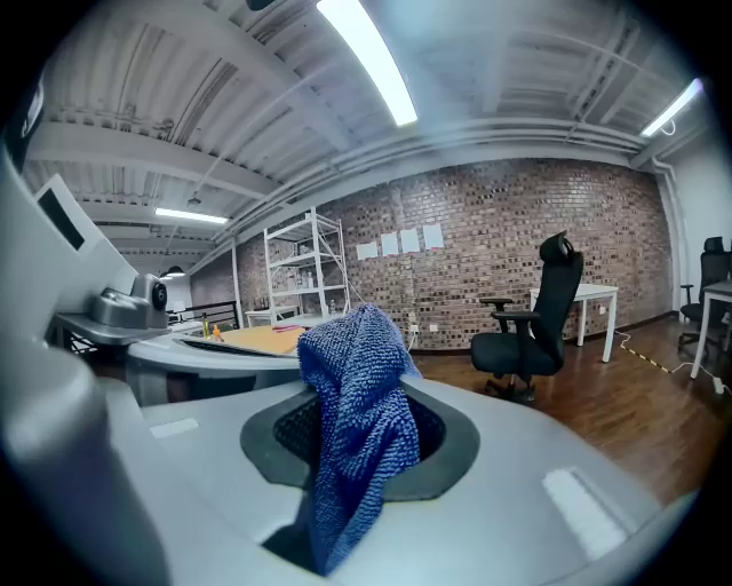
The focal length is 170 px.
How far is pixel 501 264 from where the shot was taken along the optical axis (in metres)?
1.66

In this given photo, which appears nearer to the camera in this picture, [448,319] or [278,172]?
[448,319]

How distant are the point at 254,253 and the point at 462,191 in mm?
3988

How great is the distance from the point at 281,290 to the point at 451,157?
3446 mm

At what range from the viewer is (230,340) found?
1.00m

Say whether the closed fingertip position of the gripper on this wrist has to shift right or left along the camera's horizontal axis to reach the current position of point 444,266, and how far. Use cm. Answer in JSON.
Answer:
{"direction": "right", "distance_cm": 95.4}

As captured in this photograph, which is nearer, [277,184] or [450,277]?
[450,277]

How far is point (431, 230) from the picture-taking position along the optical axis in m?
1.96

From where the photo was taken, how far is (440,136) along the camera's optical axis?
143.0cm

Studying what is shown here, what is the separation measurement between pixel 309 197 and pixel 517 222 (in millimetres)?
3038

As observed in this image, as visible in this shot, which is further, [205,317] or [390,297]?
[390,297]

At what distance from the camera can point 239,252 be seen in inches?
143.99

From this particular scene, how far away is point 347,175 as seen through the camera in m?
2.34

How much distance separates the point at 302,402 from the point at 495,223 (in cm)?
234.5

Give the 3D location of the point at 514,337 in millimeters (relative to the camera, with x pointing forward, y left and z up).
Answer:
(948, -1026, -327)

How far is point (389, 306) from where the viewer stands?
2.26 m

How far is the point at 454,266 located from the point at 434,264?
0.24m

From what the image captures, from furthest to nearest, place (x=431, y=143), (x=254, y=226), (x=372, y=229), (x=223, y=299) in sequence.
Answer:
(x=223, y=299) → (x=254, y=226) → (x=372, y=229) → (x=431, y=143)

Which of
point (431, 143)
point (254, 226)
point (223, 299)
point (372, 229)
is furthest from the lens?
point (223, 299)

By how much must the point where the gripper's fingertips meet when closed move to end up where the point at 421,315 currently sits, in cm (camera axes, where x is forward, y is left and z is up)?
(199.3, -72.0, -27.2)

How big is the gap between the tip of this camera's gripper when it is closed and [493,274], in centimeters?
219.3

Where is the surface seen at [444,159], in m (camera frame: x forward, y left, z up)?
(1.781, -1.012, 1.650)

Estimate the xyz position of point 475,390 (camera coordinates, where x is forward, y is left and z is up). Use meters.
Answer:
(1.218, -0.953, -0.875)

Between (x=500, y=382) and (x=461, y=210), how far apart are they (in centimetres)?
185.3

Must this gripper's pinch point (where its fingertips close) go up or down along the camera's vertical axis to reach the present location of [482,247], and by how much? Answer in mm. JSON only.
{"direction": "up", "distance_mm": 532}

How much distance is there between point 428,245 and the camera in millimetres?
1999

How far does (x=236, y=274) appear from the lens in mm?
3591
